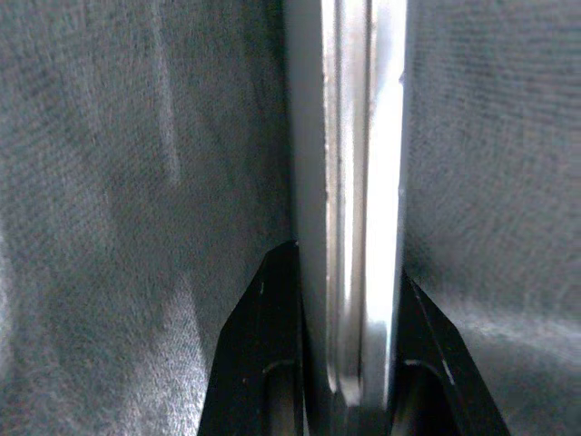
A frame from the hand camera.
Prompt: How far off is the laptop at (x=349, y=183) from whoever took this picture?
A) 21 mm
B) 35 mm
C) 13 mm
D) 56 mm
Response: D) 56 mm

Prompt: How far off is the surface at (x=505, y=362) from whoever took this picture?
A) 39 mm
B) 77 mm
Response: B) 77 mm

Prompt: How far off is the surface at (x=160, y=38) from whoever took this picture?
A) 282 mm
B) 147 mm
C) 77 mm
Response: C) 77 mm

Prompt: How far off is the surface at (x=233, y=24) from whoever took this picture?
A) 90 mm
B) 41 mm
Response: A) 90 mm

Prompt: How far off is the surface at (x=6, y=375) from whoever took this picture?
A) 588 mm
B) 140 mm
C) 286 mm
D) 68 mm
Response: D) 68 mm

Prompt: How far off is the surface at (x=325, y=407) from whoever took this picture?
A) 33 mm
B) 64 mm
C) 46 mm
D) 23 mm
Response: B) 64 mm

